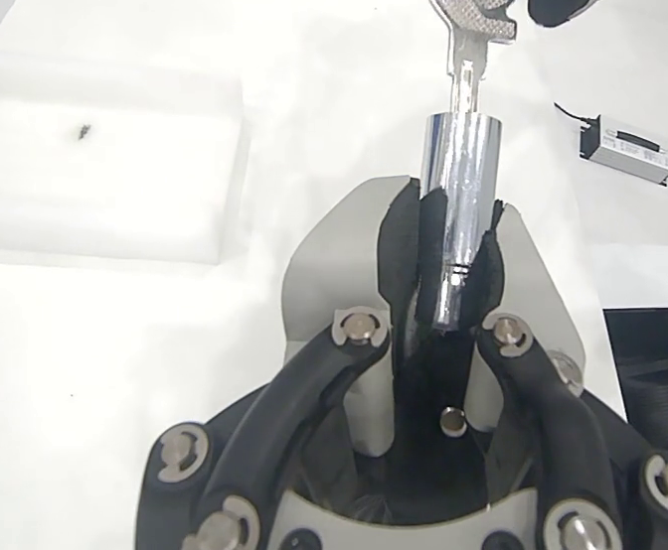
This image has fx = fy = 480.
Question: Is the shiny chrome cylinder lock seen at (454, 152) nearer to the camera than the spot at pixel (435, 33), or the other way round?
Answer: the shiny chrome cylinder lock seen at (454, 152)

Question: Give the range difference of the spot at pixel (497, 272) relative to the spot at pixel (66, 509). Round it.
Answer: -22cm

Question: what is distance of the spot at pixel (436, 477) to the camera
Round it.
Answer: 11cm

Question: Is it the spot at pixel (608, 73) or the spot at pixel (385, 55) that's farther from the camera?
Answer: the spot at pixel (608, 73)

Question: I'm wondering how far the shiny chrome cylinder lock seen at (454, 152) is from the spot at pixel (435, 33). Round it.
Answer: 52cm

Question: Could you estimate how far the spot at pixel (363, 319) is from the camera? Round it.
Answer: 9cm

